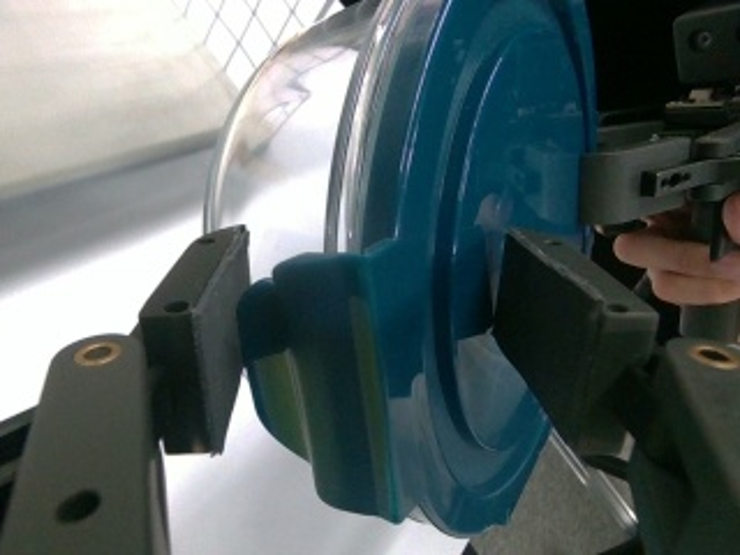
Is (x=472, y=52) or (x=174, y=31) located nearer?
(x=472, y=52)

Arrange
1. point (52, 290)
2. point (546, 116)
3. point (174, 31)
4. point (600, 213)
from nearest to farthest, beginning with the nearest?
1. point (546, 116)
2. point (600, 213)
3. point (52, 290)
4. point (174, 31)

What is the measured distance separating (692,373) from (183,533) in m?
0.224

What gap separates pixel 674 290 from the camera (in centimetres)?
24.6

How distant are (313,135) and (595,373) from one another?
76 mm

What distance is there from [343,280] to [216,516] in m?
0.202

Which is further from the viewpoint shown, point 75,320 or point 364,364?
point 75,320

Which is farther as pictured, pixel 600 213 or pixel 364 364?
pixel 600 213

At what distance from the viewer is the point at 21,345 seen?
0.217 metres

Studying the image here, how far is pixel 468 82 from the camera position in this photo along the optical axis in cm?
10.0

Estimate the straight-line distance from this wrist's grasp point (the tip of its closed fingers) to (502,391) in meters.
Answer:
0.053

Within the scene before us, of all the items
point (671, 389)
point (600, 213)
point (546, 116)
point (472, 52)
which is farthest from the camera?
point (600, 213)

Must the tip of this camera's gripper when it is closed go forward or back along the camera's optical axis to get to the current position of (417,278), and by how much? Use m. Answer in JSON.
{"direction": "back", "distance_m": 0.021}

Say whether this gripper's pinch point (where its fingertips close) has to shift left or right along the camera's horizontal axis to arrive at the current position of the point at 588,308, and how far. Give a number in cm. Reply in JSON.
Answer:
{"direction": "right", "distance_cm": 3.1}

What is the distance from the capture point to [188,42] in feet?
1.140

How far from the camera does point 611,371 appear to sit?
0.265 feet

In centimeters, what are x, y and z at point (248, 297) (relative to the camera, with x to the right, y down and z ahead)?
(-2.3, 0.4, 9.4)

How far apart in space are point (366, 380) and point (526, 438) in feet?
0.325

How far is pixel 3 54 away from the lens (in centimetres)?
26.0

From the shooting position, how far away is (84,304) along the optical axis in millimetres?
242

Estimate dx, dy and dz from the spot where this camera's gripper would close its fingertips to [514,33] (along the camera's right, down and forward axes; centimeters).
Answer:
(2.9, -6.3, 0.4)

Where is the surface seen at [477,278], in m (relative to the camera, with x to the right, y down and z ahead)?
(0.023, 0.000, 0.108)

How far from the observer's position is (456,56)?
0.096 m

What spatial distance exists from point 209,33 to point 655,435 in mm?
376

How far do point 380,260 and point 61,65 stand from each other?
294 millimetres

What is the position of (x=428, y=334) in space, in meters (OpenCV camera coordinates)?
(0.011, 0.011, 0.098)

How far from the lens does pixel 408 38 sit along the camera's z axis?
9.2cm
